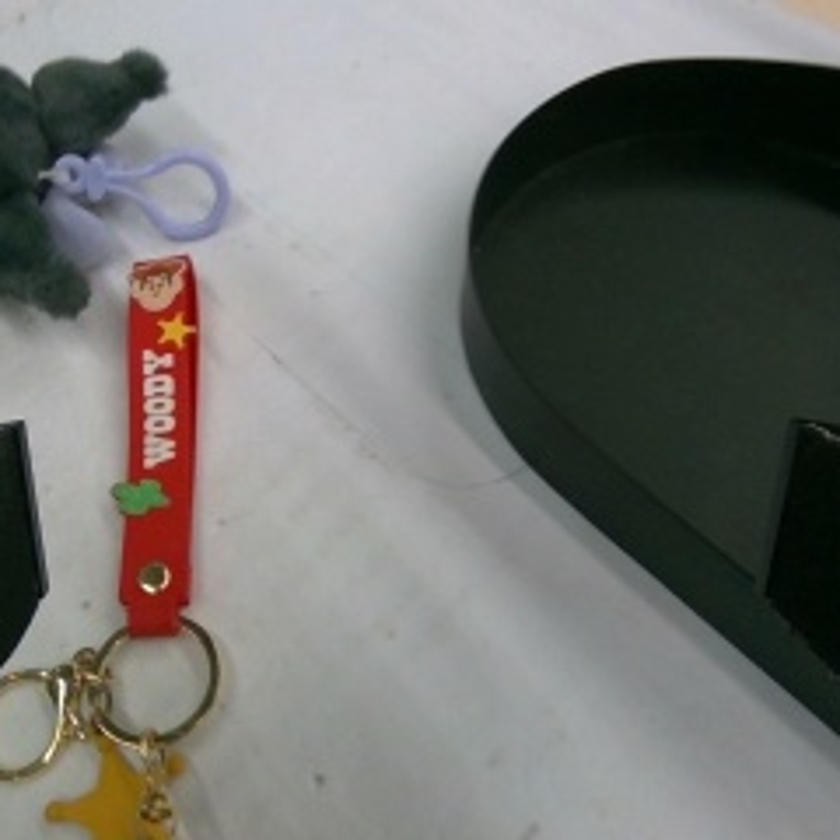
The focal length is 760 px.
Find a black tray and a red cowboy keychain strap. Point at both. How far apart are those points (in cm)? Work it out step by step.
Black tray: at (764, 292), depth ≈ 21.8 cm
Red cowboy keychain strap: at (155, 495), depth ≈ 19.1 cm
Gap in the image plane ≈ 17.8 cm
Depth gap = 21.8 - 19.1 = 2.7 cm
Distance = √(gap in the image plane² + depth gap²) = √(17.8² + 2.7²) = 18.0 cm
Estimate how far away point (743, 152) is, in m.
0.24
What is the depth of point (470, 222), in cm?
19.9
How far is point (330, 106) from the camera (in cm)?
27.1
